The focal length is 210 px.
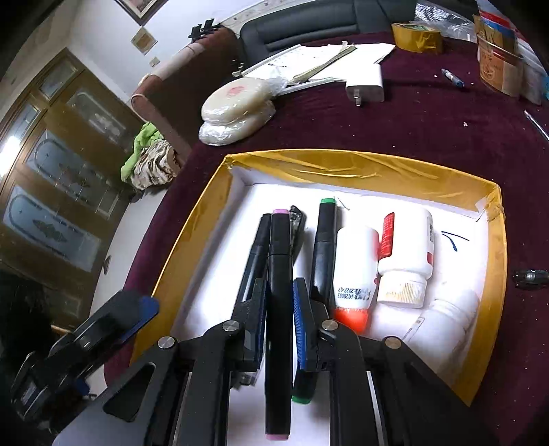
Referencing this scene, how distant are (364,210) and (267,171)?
0.296 feet

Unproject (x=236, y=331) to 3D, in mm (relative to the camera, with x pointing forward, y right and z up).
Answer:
(76, -15, -39)

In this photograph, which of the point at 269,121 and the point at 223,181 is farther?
the point at 269,121

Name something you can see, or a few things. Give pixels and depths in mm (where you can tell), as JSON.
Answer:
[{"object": "tray", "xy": [343, 168], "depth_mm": 142}, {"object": "white charger", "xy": [365, 84], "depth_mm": 182}, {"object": "pen", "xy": [530, 276]}, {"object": "green-capped marker", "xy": [323, 247], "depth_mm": 136}, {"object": "yellow tape roll", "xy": [417, 36]}, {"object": "black marker", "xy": [254, 261], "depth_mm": 146}]

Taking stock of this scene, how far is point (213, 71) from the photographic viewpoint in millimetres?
1045

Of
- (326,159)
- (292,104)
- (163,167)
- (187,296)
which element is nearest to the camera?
(326,159)

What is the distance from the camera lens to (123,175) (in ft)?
5.594

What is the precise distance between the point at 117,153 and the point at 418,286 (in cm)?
319.4

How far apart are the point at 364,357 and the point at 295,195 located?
142mm

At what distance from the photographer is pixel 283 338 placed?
10.2 cm

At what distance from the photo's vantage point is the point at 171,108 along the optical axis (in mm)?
925

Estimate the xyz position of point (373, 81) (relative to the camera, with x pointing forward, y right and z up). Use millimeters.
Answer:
(179, 114, 175)

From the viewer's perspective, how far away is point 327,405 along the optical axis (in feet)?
0.325

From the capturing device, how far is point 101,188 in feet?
6.619

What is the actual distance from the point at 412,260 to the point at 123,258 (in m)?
2.440

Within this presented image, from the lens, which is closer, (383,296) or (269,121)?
(383,296)

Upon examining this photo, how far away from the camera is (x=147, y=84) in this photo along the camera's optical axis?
0.760 metres

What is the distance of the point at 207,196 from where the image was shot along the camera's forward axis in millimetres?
183
